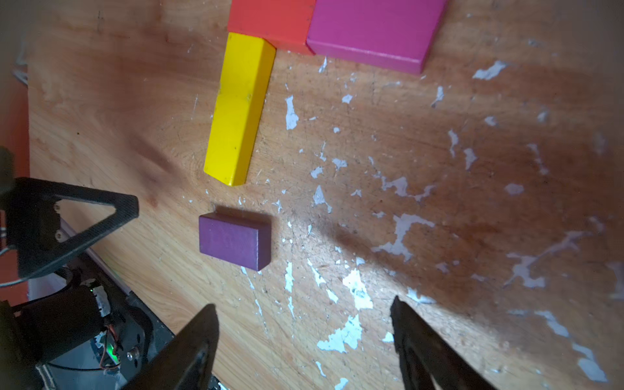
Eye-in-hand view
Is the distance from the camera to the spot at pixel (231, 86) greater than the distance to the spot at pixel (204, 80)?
no
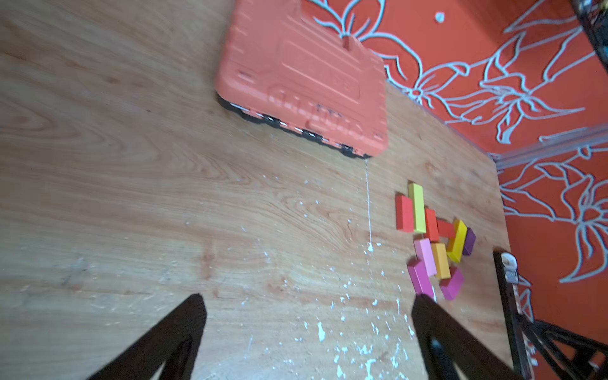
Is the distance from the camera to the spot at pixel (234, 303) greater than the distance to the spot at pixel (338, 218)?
no
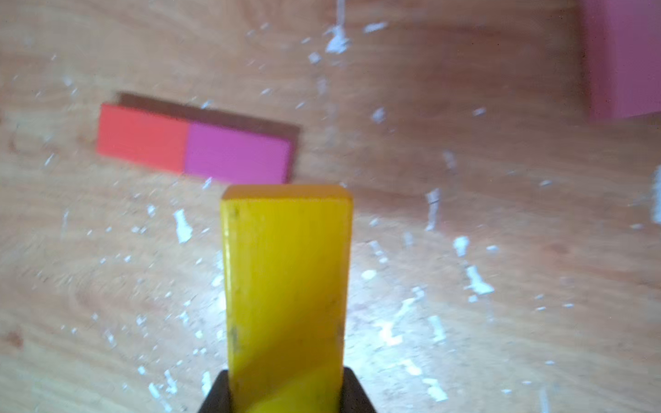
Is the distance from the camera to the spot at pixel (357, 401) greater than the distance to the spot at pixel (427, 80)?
no
